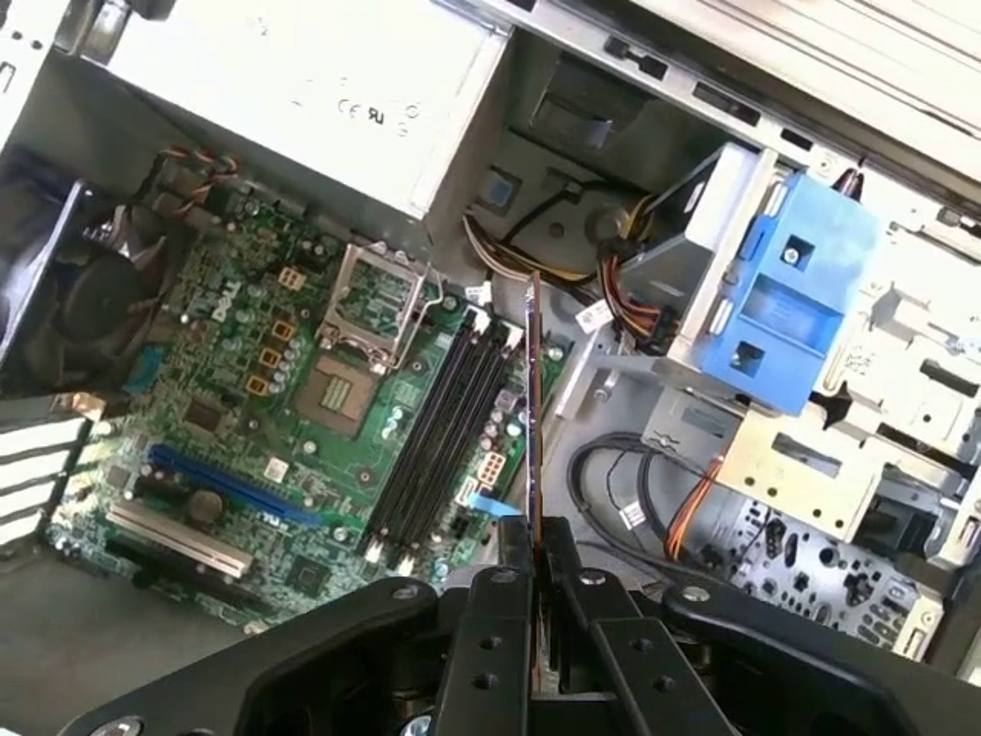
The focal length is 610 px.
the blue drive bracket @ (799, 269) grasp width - 44mm
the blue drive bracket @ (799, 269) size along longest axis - 82mm
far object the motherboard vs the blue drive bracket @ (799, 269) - the motherboard
